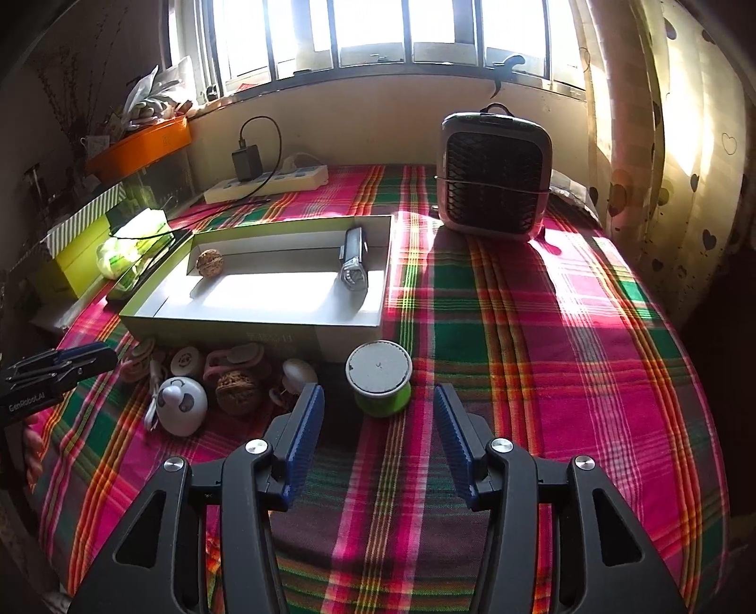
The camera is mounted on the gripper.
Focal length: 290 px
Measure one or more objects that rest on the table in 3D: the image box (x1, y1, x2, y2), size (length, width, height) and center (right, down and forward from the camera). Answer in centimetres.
1. green and white jar: [345, 340, 412, 418], [3.3, 3.0, 3.2], [0.2, 4.2, 15.6] cm
2. white round toy: [155, 376, 208, 437], [4.1, 3.3, 2.5], [-12.8, 6.4, 14.9] cm

